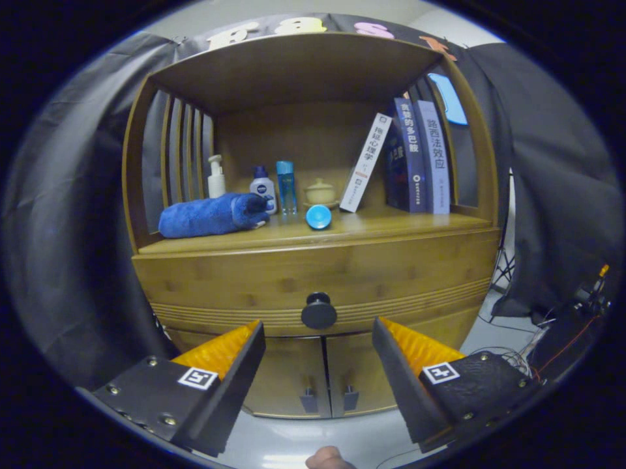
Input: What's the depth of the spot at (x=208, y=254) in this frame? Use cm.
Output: 22.8
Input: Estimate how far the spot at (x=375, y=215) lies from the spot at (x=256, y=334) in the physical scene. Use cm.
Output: 30.9
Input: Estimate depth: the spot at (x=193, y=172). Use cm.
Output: 41.4
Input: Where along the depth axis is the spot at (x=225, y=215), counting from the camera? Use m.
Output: 0.279
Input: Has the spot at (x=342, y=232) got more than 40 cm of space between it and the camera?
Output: no
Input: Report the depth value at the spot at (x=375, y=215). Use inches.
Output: 14.5
